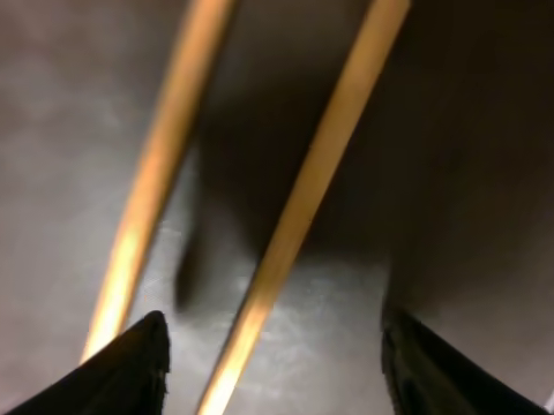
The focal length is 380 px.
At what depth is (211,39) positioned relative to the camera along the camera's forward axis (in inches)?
3.24

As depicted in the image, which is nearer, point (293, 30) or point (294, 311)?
point (293, 30)

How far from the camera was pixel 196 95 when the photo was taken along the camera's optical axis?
0.086m

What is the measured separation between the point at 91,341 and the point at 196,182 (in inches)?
2.30

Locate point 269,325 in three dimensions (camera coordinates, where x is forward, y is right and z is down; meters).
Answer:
(0.105, -0.002, 0.033)

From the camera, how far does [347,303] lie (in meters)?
0.102

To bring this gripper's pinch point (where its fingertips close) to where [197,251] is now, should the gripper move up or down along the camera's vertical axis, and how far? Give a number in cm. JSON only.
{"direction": "up", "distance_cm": 2.3}

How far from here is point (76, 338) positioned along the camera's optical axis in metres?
0.109

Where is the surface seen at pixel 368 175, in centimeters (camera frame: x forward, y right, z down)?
(9.1, 2.2, -0.8)

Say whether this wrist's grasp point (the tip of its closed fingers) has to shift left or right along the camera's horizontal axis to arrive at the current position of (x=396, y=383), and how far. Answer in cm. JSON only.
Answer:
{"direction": "right", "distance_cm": 3.0}

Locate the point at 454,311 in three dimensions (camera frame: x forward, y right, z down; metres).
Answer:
(0.101, 0.047, 0.028)

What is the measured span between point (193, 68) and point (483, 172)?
0.237 feet

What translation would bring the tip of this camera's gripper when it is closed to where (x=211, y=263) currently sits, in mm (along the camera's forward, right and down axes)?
(5, -15, -19)

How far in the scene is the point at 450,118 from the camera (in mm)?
87

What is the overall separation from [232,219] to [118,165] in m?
0.032

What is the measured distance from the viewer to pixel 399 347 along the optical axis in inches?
3.27

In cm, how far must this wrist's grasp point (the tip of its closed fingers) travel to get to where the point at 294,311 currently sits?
1.2

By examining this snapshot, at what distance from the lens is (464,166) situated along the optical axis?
0.294 ft

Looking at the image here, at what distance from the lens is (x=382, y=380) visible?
0.109 metres

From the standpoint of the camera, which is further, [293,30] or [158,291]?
[158,291]

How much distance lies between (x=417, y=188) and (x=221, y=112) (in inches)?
2.00

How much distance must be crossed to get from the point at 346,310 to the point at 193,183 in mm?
53

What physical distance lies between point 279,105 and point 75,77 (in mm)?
49

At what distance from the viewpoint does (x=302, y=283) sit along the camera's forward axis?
100mm
